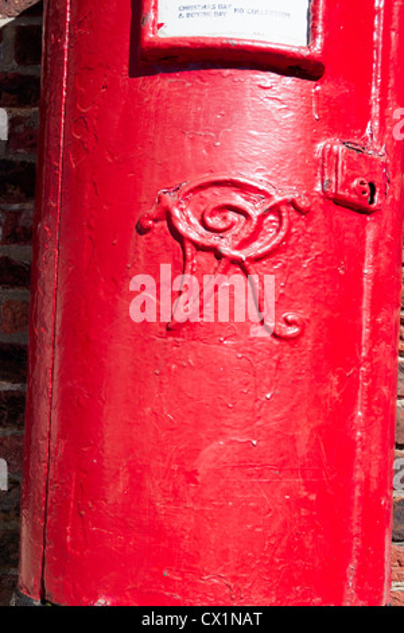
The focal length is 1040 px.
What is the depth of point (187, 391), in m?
1.27
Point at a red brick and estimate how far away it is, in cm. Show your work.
Pixel: (23, 134)
Edge pixels: (19, 152), (26, 115)
Size in the image = √((26 - 19)² + (152 - 115)²) = 38 px
Real size ≈ 6.4 cm
Distance = focal length × real size / size in the image = 1040 × 6.4 / 38 = 175.2 cm
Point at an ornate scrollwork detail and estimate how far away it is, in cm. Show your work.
Pixel: (229, 226)
Edge pixels: (163, 190), (303, 319)
Size in the image = √((303 - 163)² + (319 - 190)²) = 190 px
Real size ≈ 23.4 cm
Distance = focal length × real size / size in the image = 1040 × 23.4 / 190 = 128.1 cm
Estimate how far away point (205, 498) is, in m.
1.26
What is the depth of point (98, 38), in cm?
133.0
